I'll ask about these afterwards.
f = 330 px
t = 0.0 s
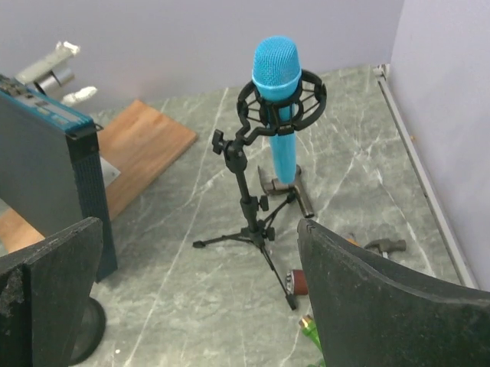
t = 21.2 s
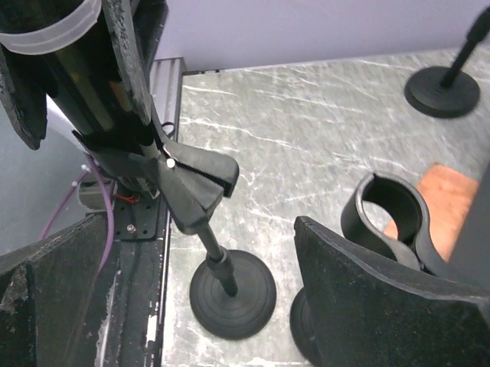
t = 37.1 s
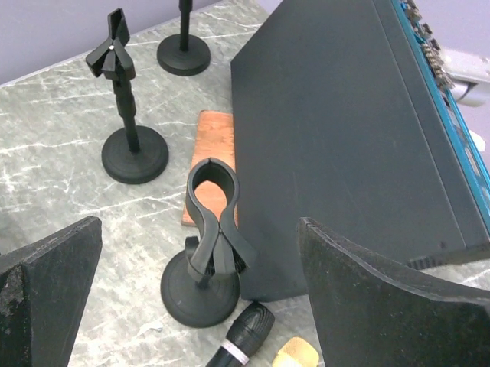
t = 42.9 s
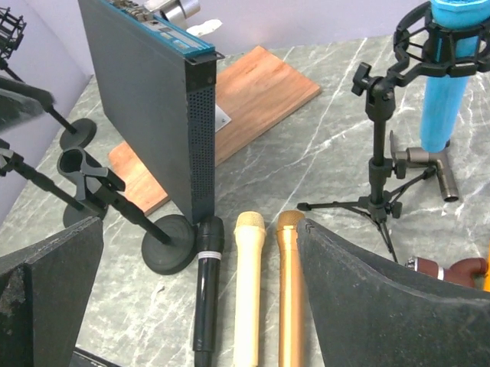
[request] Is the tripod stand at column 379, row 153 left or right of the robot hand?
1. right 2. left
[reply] 1
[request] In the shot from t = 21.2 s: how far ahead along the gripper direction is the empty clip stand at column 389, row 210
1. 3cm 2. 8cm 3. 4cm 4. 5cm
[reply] 4
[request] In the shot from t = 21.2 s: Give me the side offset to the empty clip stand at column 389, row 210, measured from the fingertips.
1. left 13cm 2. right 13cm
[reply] 2
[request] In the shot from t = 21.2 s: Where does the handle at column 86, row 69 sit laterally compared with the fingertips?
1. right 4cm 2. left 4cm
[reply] 2
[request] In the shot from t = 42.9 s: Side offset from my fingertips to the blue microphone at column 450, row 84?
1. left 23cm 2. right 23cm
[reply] 2
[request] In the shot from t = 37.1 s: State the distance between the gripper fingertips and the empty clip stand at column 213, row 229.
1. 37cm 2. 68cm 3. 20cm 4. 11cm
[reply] 4
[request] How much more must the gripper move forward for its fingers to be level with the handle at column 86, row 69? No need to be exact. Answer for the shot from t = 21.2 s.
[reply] 3cm.
